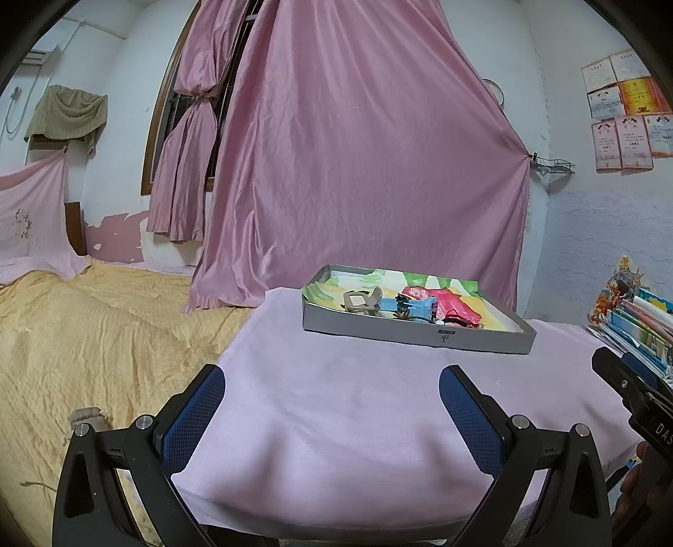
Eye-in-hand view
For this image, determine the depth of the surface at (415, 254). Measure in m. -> 1.140 m.
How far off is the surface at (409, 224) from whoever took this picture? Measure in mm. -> 1113 mm.
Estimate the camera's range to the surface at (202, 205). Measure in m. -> 1.296 m.
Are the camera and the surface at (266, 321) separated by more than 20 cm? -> Yes.
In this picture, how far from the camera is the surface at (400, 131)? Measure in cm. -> 100.9 cm.
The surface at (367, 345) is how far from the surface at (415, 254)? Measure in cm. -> 93.6 cm.
